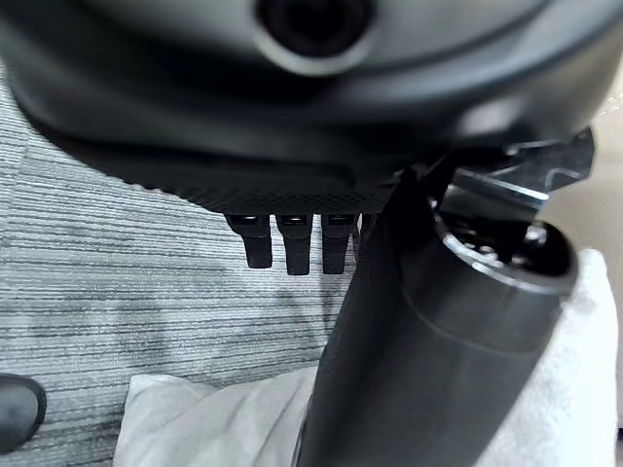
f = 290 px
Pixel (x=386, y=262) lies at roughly 0.066 metres from the camera.
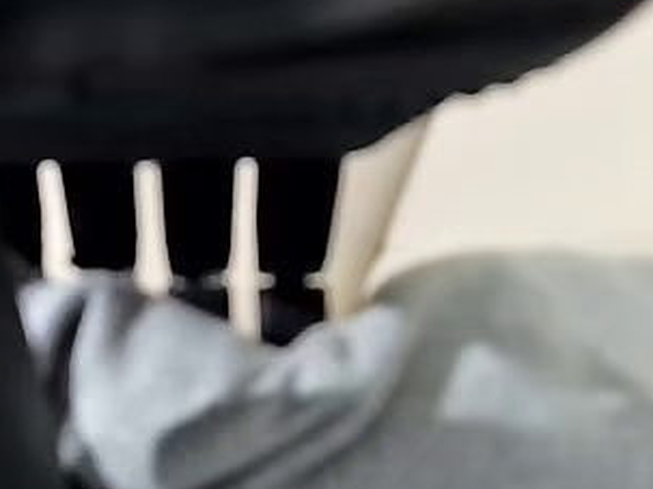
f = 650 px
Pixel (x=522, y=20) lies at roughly 0.069 metres from the camera.
